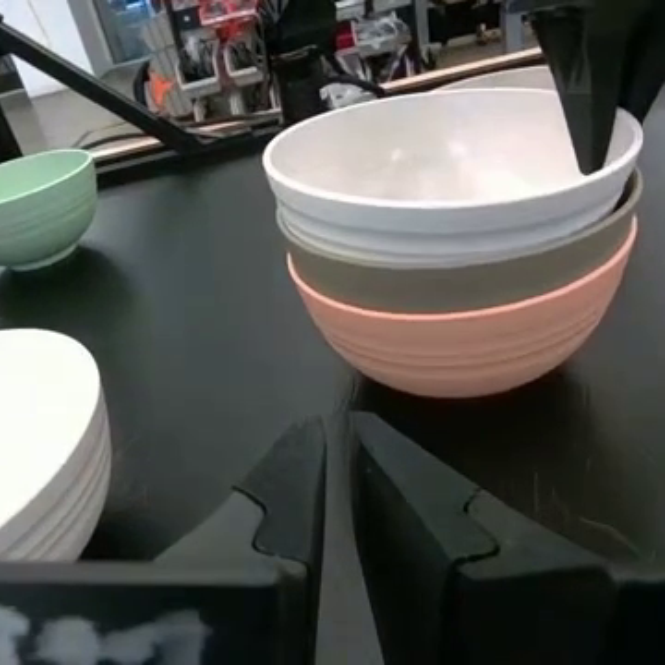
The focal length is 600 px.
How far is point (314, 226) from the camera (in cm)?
23.2
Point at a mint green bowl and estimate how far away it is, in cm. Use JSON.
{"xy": [12, 213], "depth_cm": 47.4}
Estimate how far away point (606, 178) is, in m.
0.20
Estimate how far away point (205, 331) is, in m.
0.39
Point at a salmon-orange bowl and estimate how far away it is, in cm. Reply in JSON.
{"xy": [455, 353], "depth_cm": 22.9}
